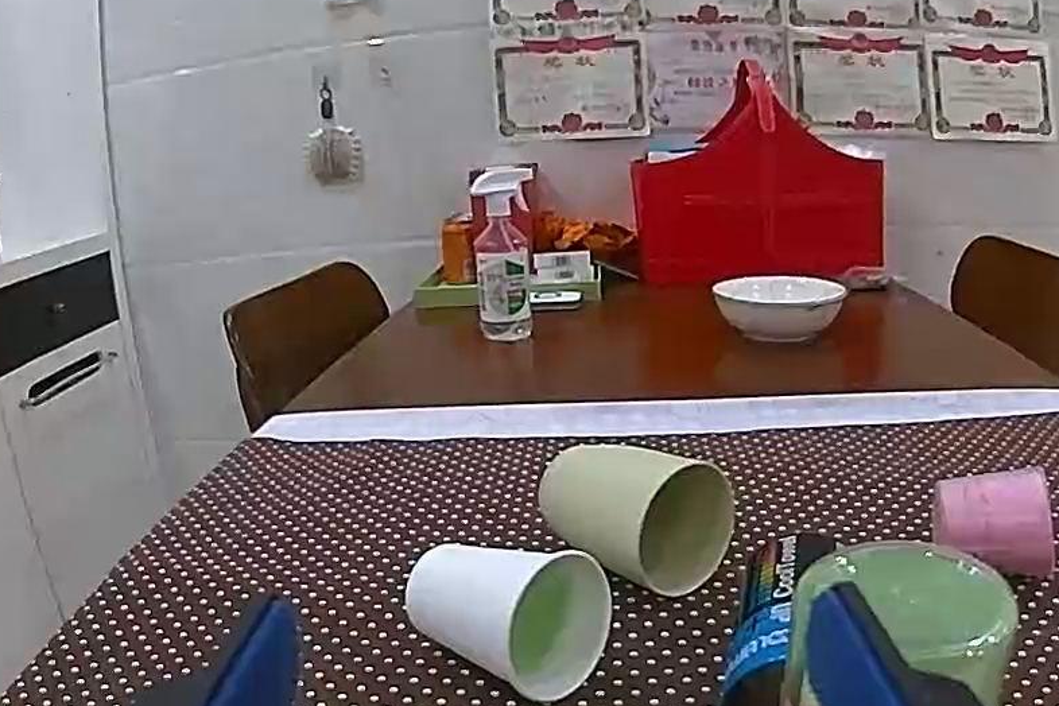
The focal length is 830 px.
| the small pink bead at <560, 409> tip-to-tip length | No small pink bead in view |
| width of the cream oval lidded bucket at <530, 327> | Cream oval lidded bucket not visible |
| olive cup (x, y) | <640, 516> |
